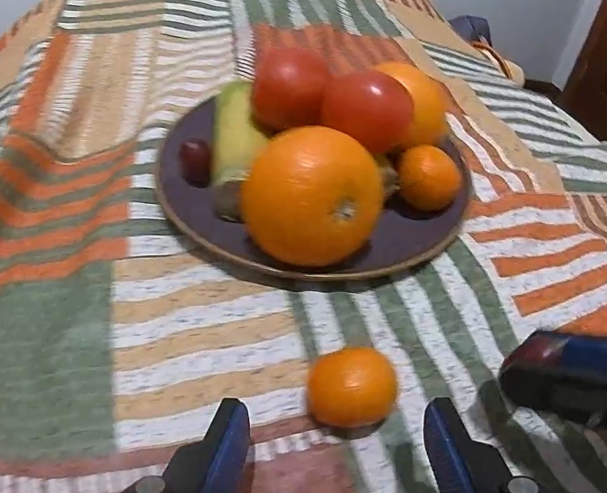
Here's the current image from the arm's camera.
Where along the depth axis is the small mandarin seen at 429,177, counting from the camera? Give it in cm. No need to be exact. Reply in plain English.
Somewhere near 22cm.
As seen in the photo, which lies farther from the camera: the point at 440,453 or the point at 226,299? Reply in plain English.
The point at 226,299 is more distant.
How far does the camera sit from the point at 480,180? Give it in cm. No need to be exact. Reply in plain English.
Depth: 26cm.
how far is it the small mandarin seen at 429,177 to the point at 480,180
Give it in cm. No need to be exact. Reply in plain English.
I'd say 6cm.
